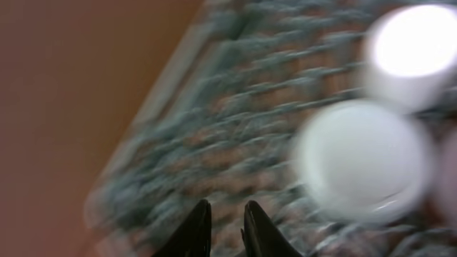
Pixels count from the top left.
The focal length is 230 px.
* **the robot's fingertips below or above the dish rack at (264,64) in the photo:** below
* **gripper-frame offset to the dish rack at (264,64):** 54 mm to the right; 14 mm up; 275 mm forward
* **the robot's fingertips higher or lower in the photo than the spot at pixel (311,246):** higher
